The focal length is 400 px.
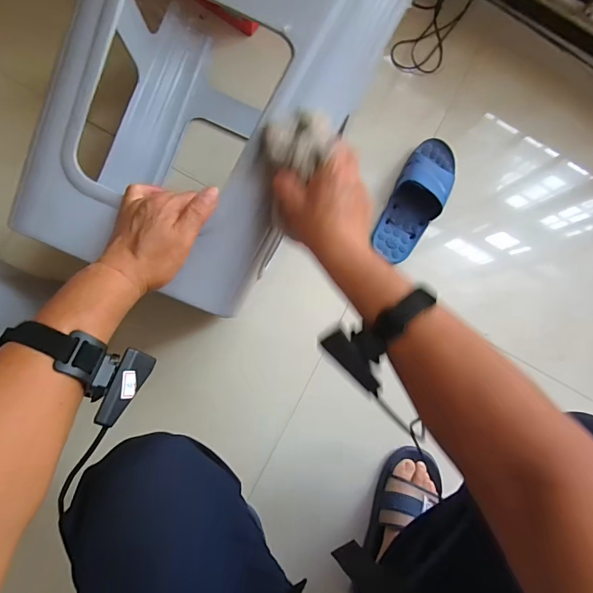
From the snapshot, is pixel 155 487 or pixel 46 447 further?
pixel 155 487

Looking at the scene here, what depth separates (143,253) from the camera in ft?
1.235

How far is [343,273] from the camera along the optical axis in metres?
0.385

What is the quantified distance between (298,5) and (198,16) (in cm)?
46.0

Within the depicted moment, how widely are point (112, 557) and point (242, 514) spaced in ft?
0.423

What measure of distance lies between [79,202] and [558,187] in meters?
2.452

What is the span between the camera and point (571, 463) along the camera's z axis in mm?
261

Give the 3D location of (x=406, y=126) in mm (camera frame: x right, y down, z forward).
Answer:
(380, -589, 1399)

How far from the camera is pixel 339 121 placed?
52.9cm

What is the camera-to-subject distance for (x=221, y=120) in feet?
2.706

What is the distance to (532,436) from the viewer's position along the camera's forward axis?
0.912 ft

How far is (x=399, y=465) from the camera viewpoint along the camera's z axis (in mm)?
740

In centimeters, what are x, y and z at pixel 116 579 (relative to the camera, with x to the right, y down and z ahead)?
(-16.9, 26.7, 38.0)

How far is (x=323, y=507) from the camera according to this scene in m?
0.746

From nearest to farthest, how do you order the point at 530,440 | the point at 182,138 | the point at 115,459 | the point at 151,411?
the point at 530,440, the point at 115,459, the point at 151,411, the point at 182,138

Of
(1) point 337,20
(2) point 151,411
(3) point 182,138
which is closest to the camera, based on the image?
(1) point 337,20

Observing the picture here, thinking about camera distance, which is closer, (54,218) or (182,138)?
(54,218)

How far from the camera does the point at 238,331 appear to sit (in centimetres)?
74.5

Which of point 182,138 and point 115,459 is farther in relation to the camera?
point 182,138

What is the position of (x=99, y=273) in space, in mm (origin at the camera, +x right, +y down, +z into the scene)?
(-175, -20, 359)

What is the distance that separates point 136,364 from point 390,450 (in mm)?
544

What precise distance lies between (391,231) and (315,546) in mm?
597
